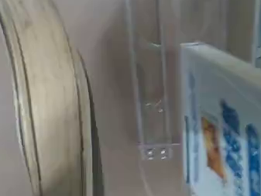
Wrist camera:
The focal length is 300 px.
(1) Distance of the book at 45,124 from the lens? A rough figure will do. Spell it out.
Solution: eighty-nine millimetres
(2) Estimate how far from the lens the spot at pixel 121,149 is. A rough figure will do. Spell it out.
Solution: four hundred sixty-nine millimetres
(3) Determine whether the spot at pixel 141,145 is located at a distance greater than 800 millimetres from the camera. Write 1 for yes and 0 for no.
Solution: 0
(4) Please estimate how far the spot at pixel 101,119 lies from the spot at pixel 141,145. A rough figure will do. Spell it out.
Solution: seventy-five millimetres
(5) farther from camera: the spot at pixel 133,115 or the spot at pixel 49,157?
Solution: the spot at pixel 133,115
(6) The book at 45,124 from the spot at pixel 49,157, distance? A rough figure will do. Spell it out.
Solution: ten millimetres
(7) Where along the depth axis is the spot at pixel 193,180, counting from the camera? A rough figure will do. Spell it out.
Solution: three hundred forty-three millimetres
